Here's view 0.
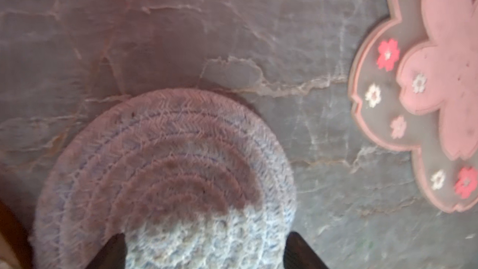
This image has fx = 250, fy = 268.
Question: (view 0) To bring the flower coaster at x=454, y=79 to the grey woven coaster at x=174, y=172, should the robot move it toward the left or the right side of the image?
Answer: Left.

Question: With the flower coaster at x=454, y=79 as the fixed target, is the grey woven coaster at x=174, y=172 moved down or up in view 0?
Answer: Up.

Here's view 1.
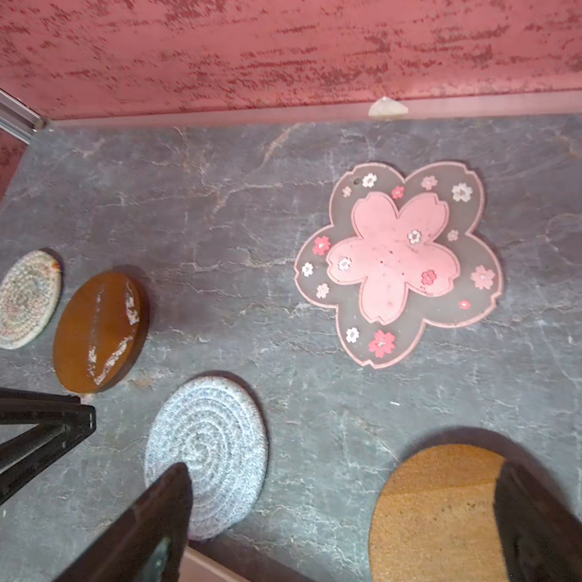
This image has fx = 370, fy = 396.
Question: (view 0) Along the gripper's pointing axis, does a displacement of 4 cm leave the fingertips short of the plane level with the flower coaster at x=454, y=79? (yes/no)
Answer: Yes.

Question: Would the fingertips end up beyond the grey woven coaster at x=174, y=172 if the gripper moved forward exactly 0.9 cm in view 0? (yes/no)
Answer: No.

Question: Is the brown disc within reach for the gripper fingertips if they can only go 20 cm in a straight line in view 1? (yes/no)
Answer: No.

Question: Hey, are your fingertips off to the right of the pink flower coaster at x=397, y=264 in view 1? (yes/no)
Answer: No.

